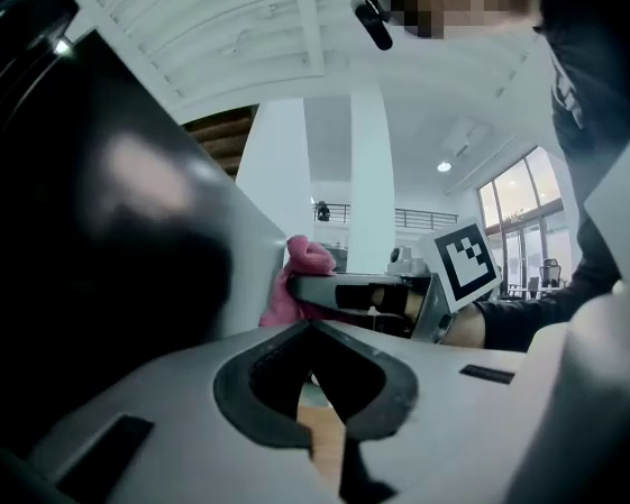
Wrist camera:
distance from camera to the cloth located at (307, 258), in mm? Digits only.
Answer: 151
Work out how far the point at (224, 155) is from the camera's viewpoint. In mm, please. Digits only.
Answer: 2003
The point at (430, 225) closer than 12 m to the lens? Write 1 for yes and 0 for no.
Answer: 1
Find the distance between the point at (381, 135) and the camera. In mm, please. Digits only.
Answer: 835
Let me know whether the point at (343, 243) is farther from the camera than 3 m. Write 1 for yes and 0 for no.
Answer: 1
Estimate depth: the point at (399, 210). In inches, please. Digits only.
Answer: 257.1
